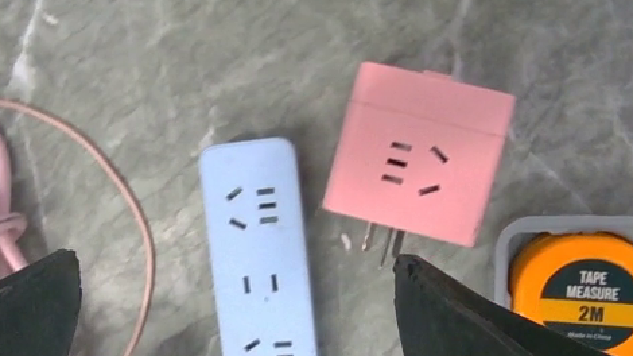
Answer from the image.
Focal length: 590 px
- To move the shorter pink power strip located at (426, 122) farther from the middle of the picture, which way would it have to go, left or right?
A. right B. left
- A. right
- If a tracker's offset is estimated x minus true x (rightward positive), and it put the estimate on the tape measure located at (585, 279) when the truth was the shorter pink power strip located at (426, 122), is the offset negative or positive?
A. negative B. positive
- B. positive
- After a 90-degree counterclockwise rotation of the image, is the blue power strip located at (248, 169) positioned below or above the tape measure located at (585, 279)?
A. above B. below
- B. below
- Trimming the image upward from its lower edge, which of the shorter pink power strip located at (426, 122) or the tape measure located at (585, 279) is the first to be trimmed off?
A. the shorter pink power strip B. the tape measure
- B. the tape measure
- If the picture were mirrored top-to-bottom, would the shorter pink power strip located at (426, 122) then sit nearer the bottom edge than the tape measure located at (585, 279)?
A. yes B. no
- A. yes
